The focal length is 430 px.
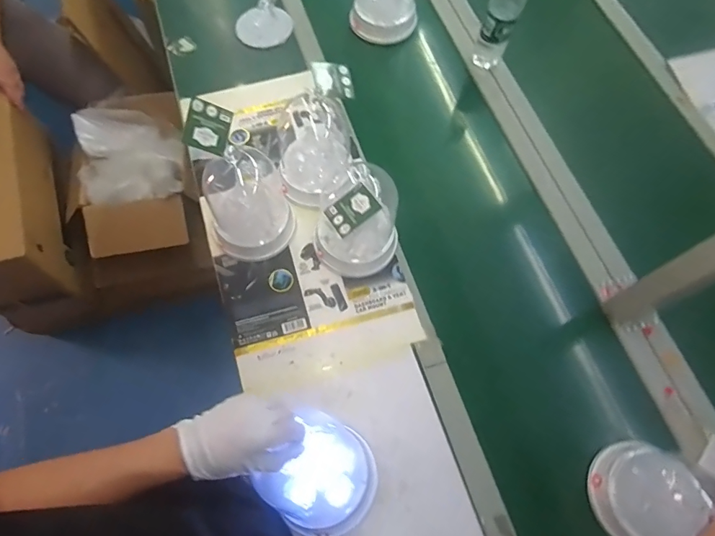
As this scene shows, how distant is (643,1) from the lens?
1.26 metres

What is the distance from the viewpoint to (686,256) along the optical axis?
60.6cm

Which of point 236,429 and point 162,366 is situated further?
point 162,366

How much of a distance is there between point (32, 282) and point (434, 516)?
1.03 metres

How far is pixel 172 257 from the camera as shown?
134.0 centimetres

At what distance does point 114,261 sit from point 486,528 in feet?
4.07

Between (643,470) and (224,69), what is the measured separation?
122.4 cm

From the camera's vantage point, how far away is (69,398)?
1.36 meters

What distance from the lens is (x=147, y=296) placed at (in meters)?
1.37

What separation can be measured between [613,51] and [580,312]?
65.6 centimetres

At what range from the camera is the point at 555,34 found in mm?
1160

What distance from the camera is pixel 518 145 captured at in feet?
3.24

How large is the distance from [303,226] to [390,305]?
0.22m

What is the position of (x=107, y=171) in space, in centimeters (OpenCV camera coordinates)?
(-71.1, -27.0, 118.7)

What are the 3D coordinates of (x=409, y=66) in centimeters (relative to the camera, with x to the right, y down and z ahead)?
(11.7, -47.3, 105.5)

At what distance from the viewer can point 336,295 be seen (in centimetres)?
76.9

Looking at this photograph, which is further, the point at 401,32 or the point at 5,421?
the point at 5,421

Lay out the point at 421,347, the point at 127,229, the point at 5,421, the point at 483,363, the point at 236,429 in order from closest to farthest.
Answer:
the point at 236,429
the point at 421,347
the point at 483,363
the point at 127,229
the point at 5,421

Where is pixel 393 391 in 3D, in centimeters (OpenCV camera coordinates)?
(5.7, 20.6, 70.2)

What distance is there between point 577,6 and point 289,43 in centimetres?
70.2

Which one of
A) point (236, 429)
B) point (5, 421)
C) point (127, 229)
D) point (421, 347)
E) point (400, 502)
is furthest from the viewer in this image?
point (5, 421)

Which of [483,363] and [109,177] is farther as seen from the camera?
[109,177]

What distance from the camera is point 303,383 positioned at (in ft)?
2.32
